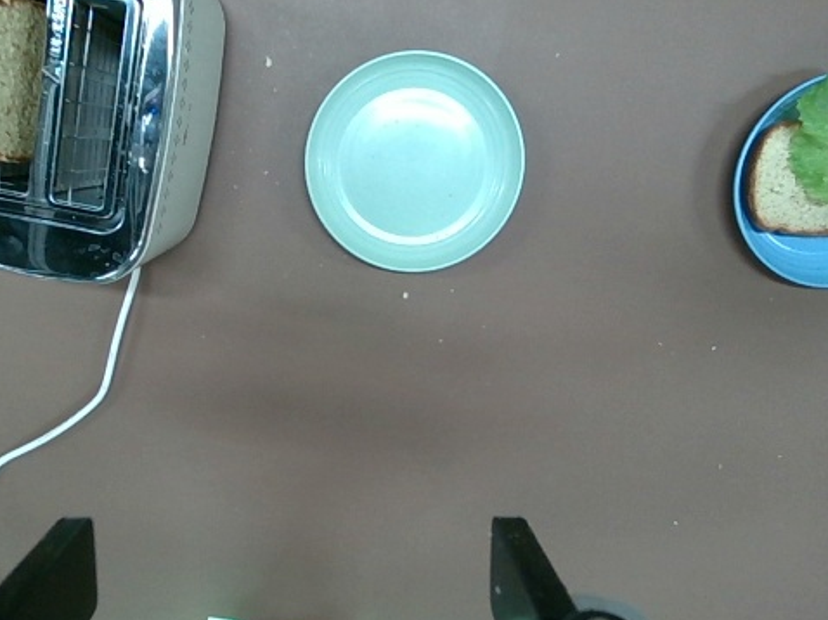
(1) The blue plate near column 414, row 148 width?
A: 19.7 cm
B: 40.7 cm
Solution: A
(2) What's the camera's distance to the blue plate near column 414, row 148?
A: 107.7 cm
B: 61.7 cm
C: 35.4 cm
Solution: B
